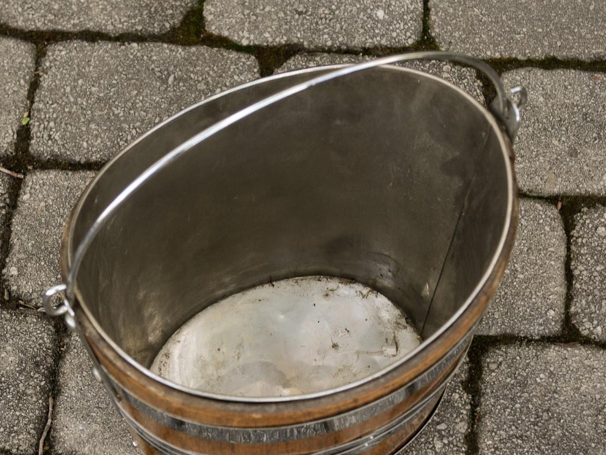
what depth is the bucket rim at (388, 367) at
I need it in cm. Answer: 79.0 centimeters from the camera.
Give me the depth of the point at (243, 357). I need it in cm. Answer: It's about 107.6 centimeters away.
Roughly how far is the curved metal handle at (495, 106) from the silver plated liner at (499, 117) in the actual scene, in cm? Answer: My estimate is 0.9 centimeters.
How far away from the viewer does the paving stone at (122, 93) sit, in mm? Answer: That's 1205 millimeters.
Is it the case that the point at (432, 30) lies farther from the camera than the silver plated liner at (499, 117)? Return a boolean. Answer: true
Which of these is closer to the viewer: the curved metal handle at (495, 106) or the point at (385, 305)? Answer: Closer: the curved metal handle at (495, 106)
